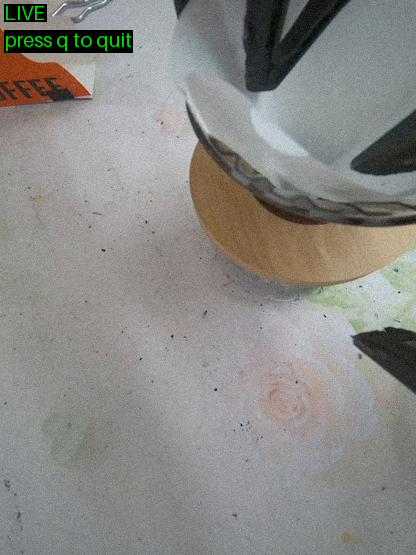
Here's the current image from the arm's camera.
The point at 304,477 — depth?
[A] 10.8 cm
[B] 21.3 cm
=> B
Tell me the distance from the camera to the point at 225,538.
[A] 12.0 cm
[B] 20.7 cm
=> B
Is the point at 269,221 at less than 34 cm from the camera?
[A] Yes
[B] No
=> A
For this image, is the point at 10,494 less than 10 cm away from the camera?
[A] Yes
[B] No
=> B
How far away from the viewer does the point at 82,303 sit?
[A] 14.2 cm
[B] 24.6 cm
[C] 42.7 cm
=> B
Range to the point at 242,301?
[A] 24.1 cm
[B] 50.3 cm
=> A
